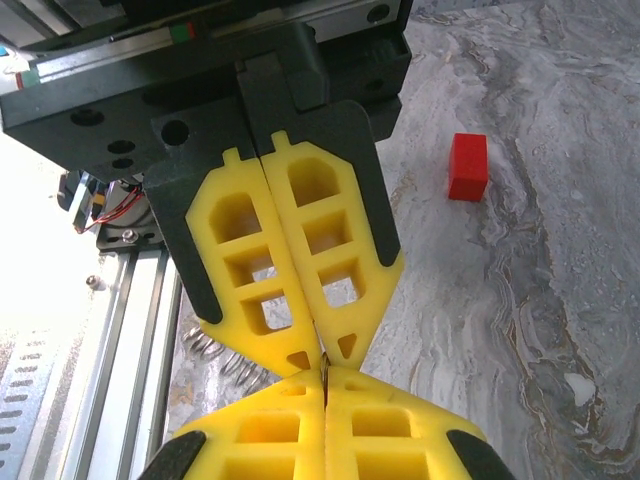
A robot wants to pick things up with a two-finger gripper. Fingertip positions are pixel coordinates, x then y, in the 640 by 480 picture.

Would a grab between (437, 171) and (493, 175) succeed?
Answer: Yes

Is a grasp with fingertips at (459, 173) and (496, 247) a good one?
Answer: No

